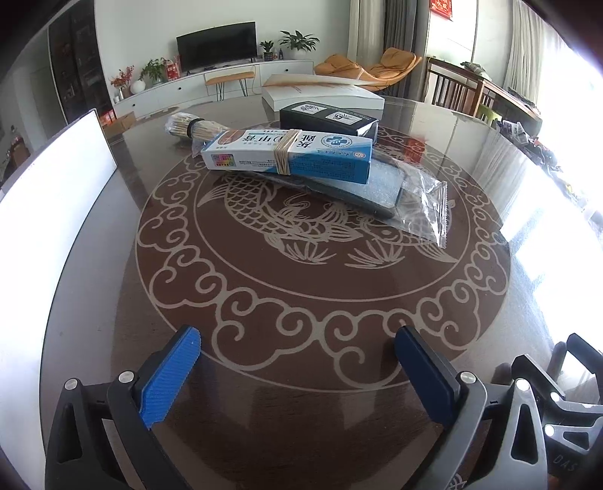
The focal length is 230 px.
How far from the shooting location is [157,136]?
0.302m

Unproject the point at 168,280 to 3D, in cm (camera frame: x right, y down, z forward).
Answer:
(-8.5, 1.3, 13.9)

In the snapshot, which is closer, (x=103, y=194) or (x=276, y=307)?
(x=276, y=307)

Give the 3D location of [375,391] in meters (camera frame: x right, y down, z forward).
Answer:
(0.040, 0.066, 0.100)

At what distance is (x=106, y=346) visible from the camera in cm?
10.8

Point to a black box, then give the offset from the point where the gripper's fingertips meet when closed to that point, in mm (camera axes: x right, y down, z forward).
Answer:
[328, 119], offset (36, -187, 84)

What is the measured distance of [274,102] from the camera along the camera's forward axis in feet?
1.012

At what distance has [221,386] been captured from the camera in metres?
0.102

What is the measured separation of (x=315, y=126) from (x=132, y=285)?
9.15 inches

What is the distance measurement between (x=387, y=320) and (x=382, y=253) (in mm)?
49

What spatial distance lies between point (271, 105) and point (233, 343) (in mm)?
371

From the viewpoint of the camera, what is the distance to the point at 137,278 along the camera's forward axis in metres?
0.140

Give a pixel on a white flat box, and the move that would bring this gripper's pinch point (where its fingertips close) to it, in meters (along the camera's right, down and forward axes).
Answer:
[320,94], offset (0.044, -0.319, 0.190)

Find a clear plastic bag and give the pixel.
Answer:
[381, 189]

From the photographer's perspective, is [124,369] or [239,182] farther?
[239,182]

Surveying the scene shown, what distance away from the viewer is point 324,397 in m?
0.099

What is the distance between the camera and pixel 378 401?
96 mm

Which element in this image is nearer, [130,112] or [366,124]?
[366,124]

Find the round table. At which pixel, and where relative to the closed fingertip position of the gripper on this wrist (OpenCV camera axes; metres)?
(302, 294), offset (0.004, -0.016, 0.003)

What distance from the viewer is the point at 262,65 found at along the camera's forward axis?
1892 mm

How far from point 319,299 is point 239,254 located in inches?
2.38
